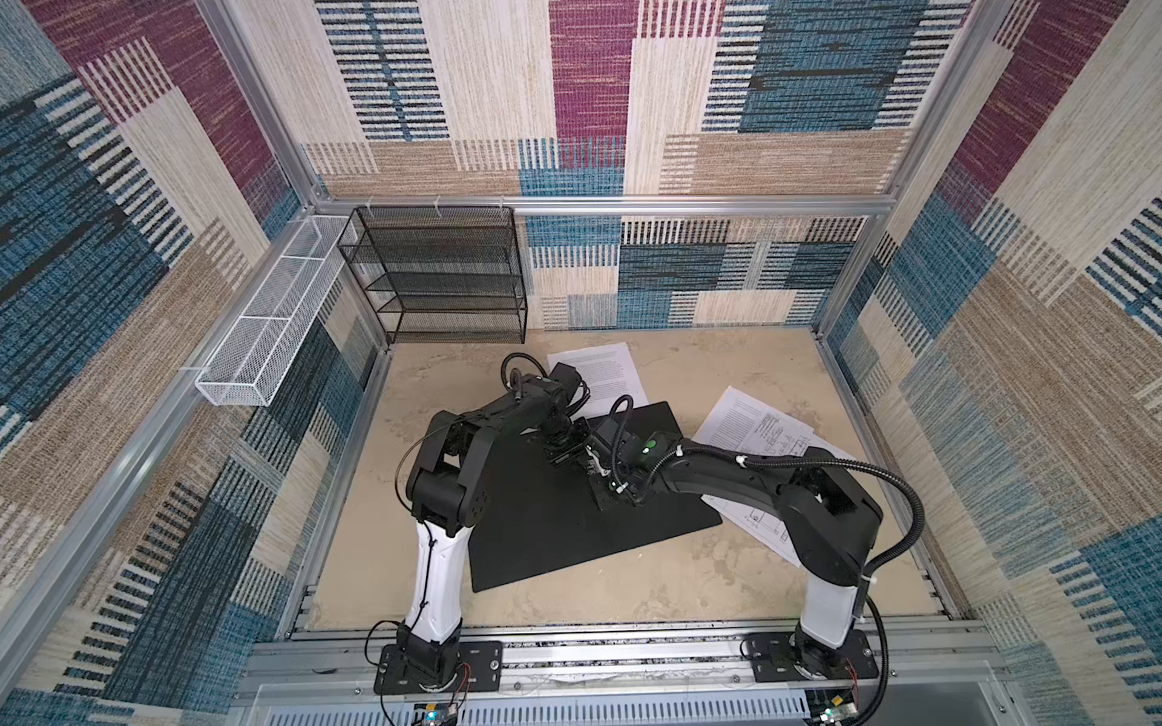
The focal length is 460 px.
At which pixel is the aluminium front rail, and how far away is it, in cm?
(920, 662), 75.2 cm
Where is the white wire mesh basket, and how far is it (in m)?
(253, 363), 0.720 m
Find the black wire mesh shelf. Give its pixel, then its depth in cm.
(430, 274), 112.6 cm
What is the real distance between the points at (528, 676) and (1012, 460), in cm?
83.9
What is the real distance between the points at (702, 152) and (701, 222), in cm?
16.3
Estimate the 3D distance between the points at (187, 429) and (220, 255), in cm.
27.6
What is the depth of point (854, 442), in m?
1.024
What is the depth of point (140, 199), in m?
0.592
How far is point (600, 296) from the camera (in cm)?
119.4
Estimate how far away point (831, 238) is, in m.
1.067
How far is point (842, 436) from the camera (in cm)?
102.9
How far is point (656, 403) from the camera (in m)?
1.083
